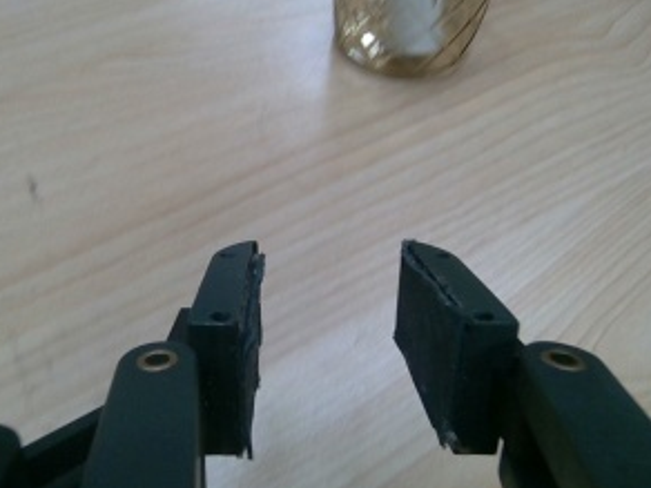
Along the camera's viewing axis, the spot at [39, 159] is 20 centimetres out.
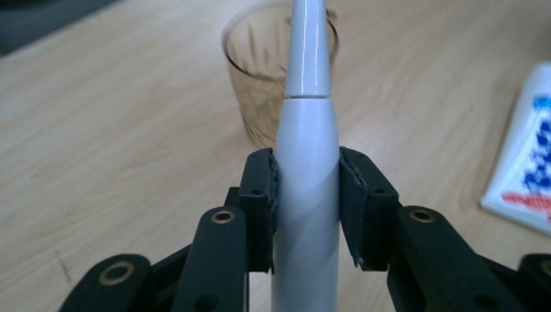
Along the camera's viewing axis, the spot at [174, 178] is 25 centimetres out.
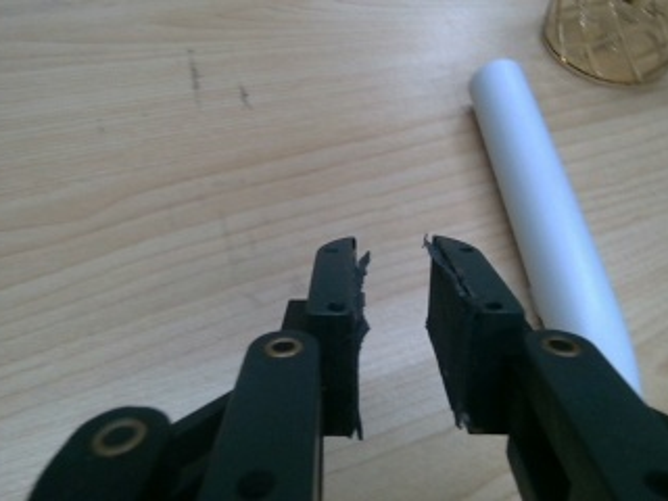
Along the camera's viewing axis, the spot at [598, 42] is 22 centimetres out.
